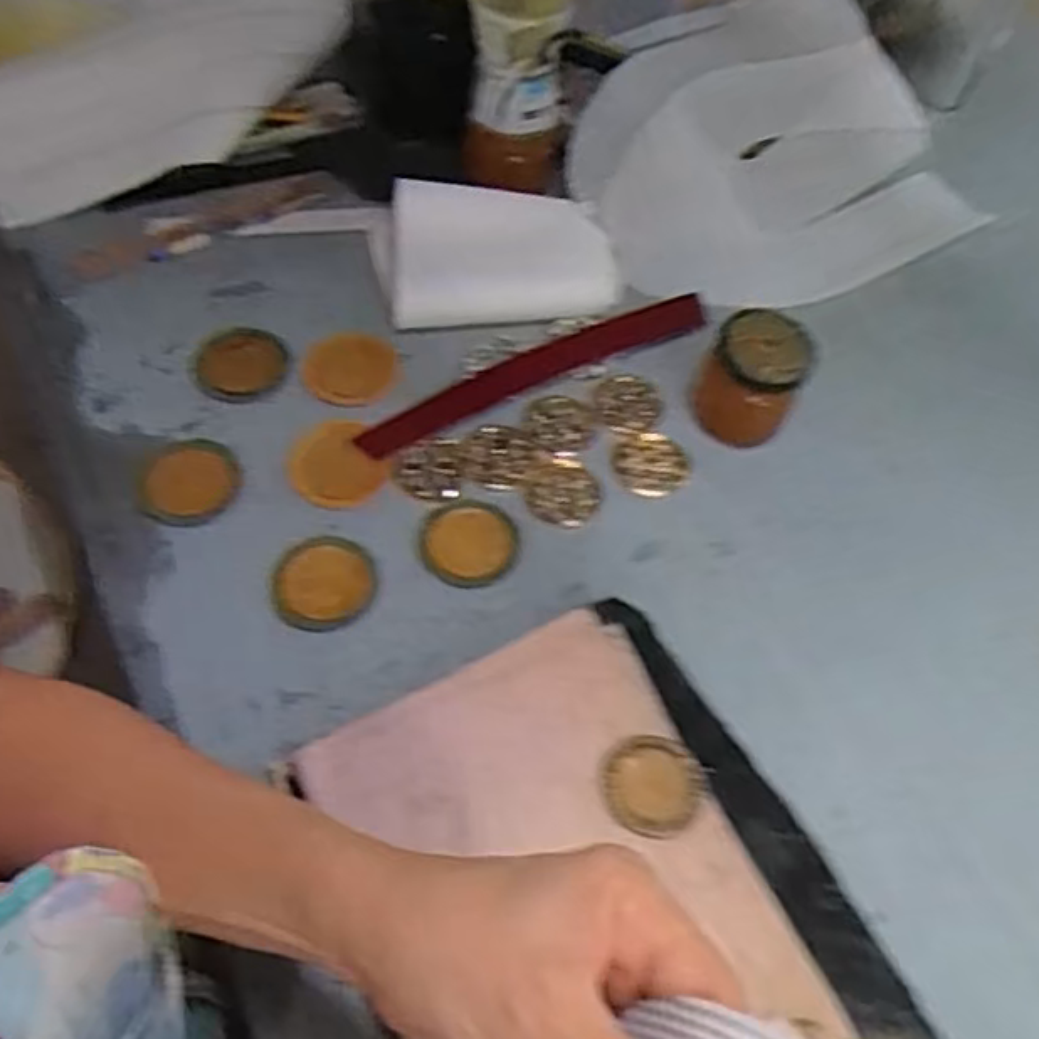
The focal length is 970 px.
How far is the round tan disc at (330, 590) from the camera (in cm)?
54.2
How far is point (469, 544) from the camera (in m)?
0.563
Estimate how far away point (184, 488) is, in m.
0.568
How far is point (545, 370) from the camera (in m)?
0.632
